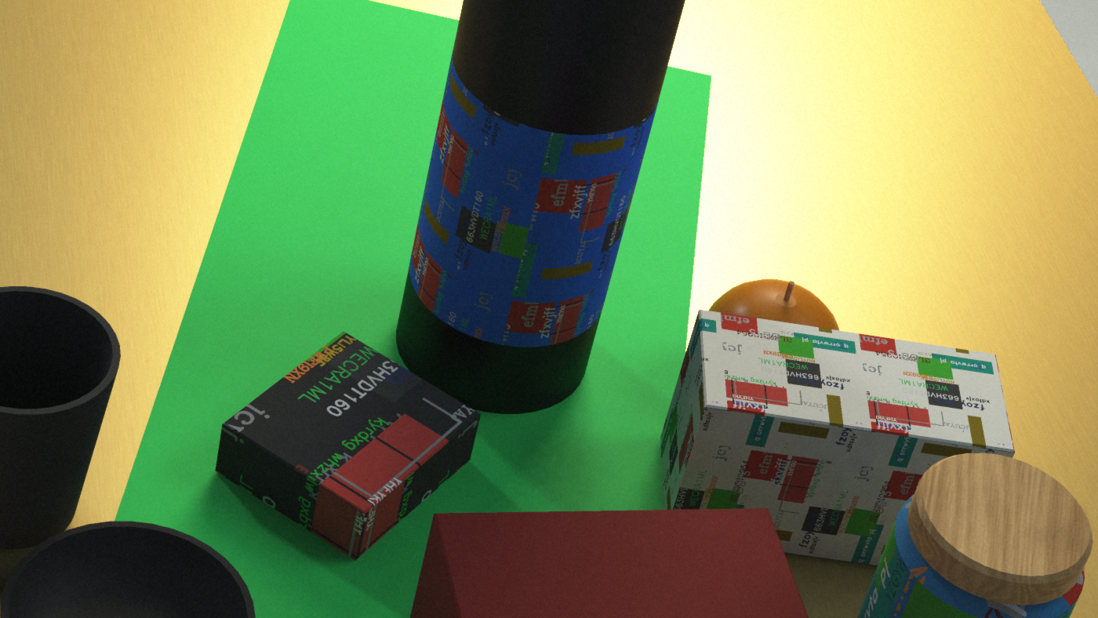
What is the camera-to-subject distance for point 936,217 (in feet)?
4.29

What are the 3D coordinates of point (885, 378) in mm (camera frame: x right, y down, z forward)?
(142, 29, 1078)

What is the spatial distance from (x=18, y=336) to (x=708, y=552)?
286 mm

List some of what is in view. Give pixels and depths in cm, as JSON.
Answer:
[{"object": "jar", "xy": [983, 545], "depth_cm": 91.6}]

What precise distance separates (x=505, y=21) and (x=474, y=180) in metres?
0.08

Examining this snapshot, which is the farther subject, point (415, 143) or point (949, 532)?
point (415, 143)

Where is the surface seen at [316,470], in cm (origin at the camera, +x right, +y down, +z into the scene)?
(-9.4, 6.5, 104.1)

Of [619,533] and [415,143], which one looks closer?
[619,533]

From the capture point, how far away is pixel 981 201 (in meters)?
1.33

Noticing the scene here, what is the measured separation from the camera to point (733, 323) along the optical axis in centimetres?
108.7

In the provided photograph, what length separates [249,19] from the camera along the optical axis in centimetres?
132.4

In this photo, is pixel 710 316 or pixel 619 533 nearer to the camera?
pixel 619 533

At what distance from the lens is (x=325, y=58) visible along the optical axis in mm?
1310

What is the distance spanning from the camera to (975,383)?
1.09 meters

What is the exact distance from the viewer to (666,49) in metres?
1.03

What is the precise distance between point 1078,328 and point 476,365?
32.6 centimetres

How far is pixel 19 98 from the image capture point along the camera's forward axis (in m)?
1.24

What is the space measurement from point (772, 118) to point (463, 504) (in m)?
0.35
